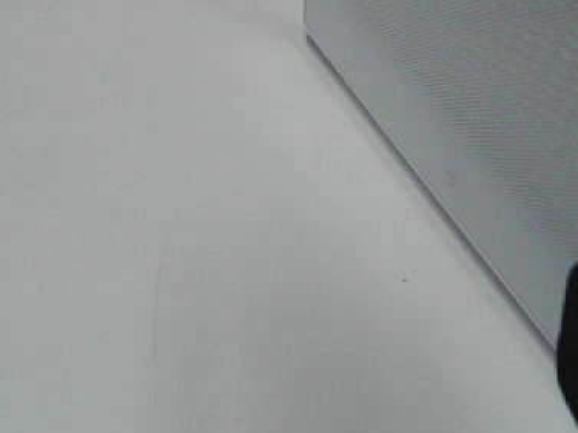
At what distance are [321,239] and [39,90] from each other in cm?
21.9

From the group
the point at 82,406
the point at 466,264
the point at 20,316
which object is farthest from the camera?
the point at 466,264

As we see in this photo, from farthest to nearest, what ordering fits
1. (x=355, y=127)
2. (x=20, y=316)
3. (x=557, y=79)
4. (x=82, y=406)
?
(x=355, y=127), (x=20, y=316), (x=82, y=406), (x=557, y=79)

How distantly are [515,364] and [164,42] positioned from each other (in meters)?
0.32

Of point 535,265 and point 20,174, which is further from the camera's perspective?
point 20,174

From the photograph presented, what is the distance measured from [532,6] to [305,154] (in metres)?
0.19

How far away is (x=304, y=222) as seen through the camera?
446mm

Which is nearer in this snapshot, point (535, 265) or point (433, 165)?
point (535, 265)

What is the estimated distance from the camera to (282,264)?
428mm

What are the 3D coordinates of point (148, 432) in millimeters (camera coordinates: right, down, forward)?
(-67, 102, 371)

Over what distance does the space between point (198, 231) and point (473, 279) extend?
15.7cm

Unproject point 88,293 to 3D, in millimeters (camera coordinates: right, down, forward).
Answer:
(-109, 42, 414)

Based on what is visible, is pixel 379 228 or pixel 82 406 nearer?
pixel 82 406

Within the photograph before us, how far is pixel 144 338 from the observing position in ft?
1.31

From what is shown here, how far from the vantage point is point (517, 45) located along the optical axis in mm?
331

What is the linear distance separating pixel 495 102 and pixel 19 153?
288 millimetres

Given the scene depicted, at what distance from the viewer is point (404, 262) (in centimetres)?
43.2

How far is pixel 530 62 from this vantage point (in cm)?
32.7

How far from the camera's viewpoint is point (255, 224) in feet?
1.46

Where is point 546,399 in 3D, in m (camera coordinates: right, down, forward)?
(0.126, 0.090, 0.388)

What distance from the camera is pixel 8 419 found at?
372 millimetres

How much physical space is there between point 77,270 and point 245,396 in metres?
0.12

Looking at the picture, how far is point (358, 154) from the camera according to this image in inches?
18.82
